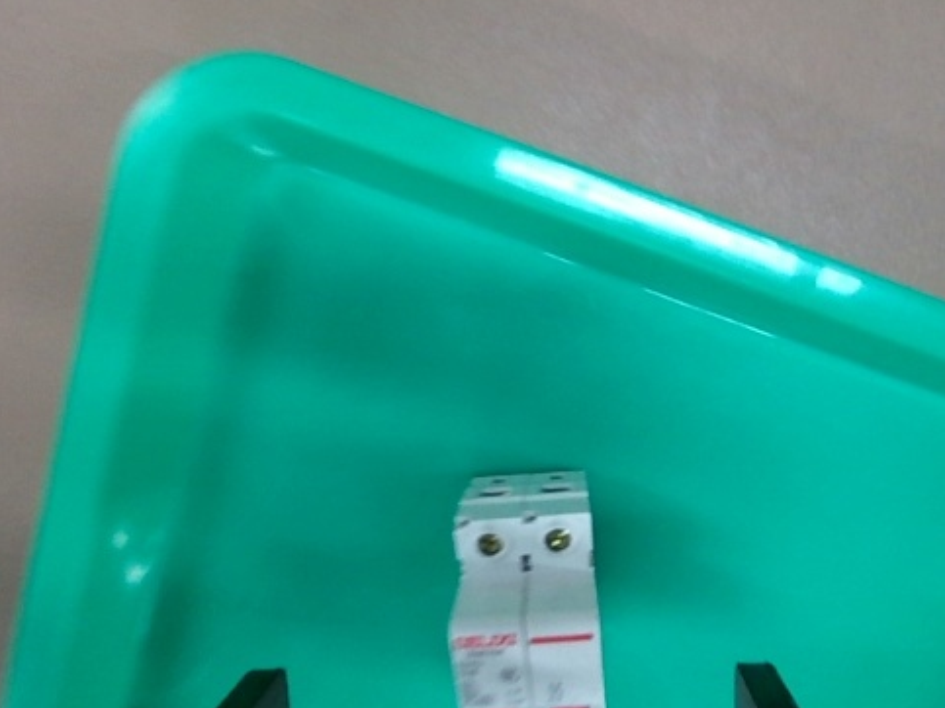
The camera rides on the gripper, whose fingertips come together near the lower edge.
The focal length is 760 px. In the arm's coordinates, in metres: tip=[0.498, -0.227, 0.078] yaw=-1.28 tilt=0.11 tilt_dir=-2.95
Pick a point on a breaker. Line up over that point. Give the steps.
Breaker: at (529, 624)
Spot straight below the gripper: (517, 636)
Error right in the image ≈ 0.003 m
Error up in the image ≈ 0.003 m
Image right, in the arm's axes = (cos(yaw), sin(yaw)) = (cos(-1.28), sin(-1.28)) = (0.287, -0.958)
Image up, in the arm's axes = (-sin(yaw), cos(yaw)) = (0.958, 0.287)
Move = error right * image right + error up * image up = 0.003 * (0.287, -0.958) + 0.003 * (0.958, 0.287) = (0.004, -0.002) m
Goal = tip + move = (0.498, -0.227) + (0.004, -0.002) = (0.502, -0.229) m
Length of the move = sqrt(0.004^2 + (-0.002)^2) = 0.004 m
Lined up before the move (within 0.02 m)? 0.004 < 0.02, so yes
